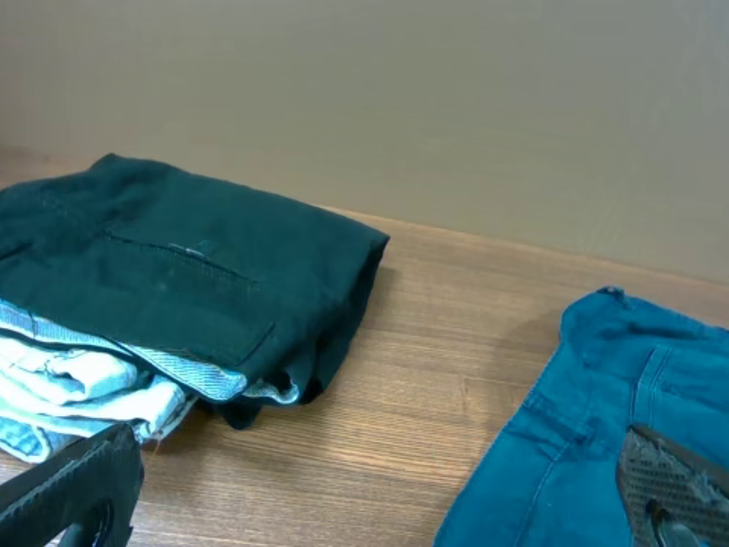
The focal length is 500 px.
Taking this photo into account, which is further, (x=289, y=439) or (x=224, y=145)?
(x=224, y=145)

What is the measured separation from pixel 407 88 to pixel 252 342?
0.378 meters

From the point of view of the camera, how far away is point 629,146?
0.550 meters

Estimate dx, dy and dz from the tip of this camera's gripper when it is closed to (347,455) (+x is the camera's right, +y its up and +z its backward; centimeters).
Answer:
(-1.3, -7.7, -20.6)

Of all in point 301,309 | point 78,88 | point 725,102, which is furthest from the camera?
point 78,88

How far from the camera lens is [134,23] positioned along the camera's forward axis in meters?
0.537

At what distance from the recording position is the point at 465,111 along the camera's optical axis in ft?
1.798

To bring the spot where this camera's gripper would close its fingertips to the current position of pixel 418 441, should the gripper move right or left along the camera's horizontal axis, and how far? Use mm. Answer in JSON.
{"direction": "right", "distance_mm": 32}

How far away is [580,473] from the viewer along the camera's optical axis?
0.300 meters

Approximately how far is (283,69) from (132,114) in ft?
0.632

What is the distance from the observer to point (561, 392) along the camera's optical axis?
34.6 centimetres

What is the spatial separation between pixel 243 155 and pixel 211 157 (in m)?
0.040

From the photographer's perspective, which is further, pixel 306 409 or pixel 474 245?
pixel 474 245

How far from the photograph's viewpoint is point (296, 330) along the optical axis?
0.965 feet

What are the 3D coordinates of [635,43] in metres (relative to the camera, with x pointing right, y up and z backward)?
(0.280, 0.238, -0.495)

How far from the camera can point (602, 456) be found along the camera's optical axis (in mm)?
311

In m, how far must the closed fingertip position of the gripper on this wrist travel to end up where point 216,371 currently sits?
0.177

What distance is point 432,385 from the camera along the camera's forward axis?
0.367 metres

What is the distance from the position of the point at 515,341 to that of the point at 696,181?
1.089 ft

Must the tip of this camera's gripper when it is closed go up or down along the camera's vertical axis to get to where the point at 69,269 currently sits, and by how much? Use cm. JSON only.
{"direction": "up", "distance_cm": 3.6}

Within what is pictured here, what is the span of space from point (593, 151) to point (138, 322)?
0.506 metres

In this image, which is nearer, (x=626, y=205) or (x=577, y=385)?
(x=577, y=385)

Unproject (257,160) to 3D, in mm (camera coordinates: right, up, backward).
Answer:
(-130, 137, -604)

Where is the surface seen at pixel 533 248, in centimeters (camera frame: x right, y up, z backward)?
(21.4, 3.2, -61.5)

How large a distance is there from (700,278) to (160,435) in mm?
665

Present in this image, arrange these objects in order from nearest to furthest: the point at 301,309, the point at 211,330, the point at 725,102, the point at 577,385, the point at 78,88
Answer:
1. the point at 211,330
2. the point at 301,309
3. the point at 577,385
4. the point at 725,102
5. the point at 78,88

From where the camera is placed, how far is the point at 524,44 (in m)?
0.507
